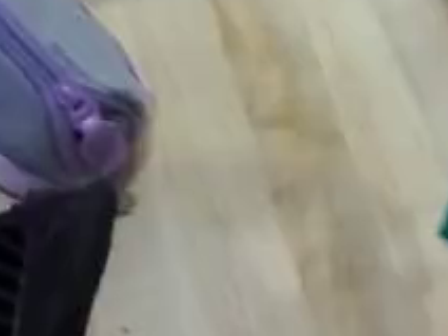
Query: Is the point at (34, 178) further back in the scene than the point at (307, 123)? True or false?
Result: false
Query: Is the point at (298, 309) further back in the scene than the point at (231, 4)? True or false?
Result: false
Query: If I'm looking through this camera, how far away is the point at (243, 231)? (in cm) Just the number.
Result: 36
Query: Please tell me the depth of the point at (347, 153) as seen from the camera. (in cm) Just the number.
Result: 38
Query: Give me the range from the camera to the point at (390, 57). (in cm) Just the number.
Result: 41
Query: If I drew a straight line from the point at (307, 123) to the point at (231, 4), how long would it be? (in cm) Just the number.
Result: 8
